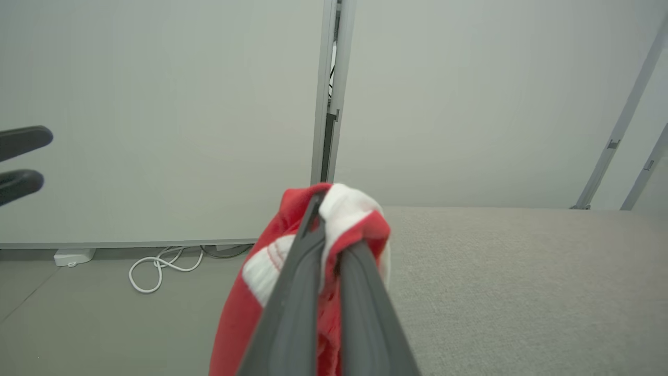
1. How far does the surface at 194,60 lie from the point of view of this shot? A rough figure will do.
About 59 cm.
2. what is distance of the surface at 165,214 to the camera
A rough figure will do.
About 73 cm.
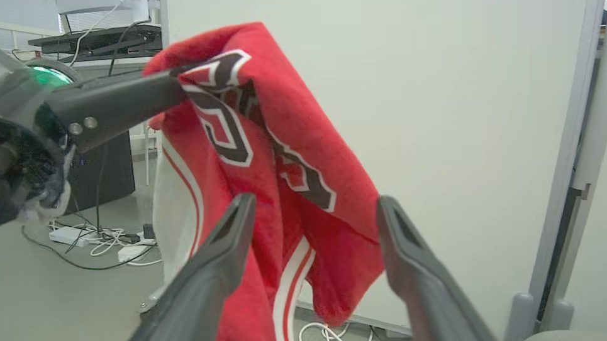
3. How far does the surface at 561,305 lie from the point of view of this shot? A rough figure will do.
About 60 cm.
4. what is distance of the surface at 604,236 to the camera
A rough figure will do.
About 56 cm.
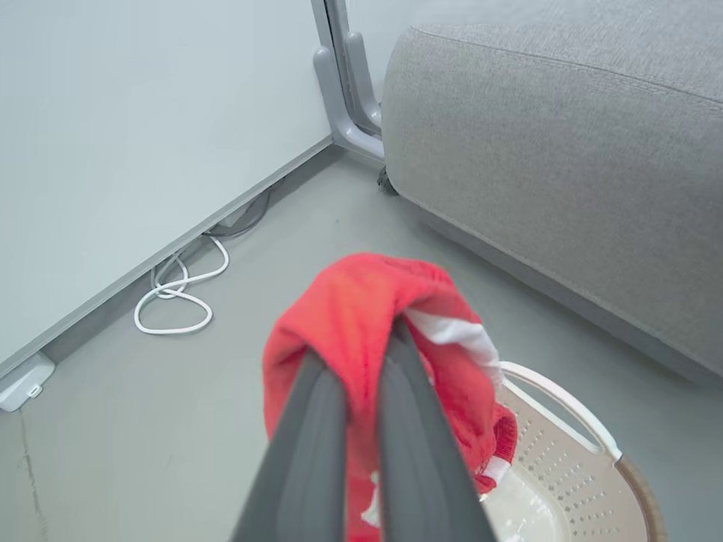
5. How far does the surface at 406,416 lie from the point of view of this shot? A rough figure will do.
About 6 cm.
6. what is distance of the surface at 75,495 to the camera
A rough figure will do.
About 48 cm.
